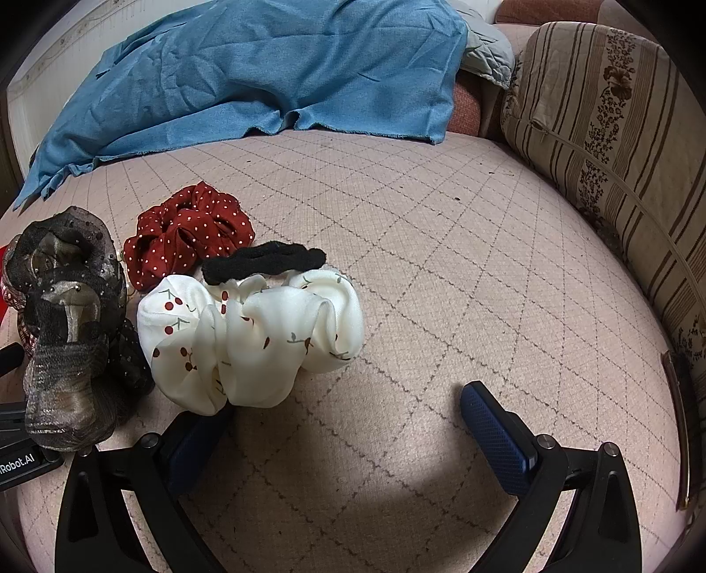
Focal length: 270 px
Depth estimate for the spot at x=273, y=317, please. I need it in m. No need to be exact. Leave out the unit. 0.08
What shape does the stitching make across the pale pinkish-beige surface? Diamonds
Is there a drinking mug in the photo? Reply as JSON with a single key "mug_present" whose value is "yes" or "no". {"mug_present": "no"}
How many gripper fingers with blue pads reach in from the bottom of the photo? Two
Estimate the camera's range to the spot at x=309, y=141. I need it in m. No need to be exact. Leave out the unit. 0.29
What's the camera's distance to the white cherry scrunchie at x=247, y=339 in m? No need to be exact. Leave out the unit. 0.08
What's the depth to the red dotted scrunchie at x=190, y=229 in m? No need to be exact. Leave out the unit. 0.13
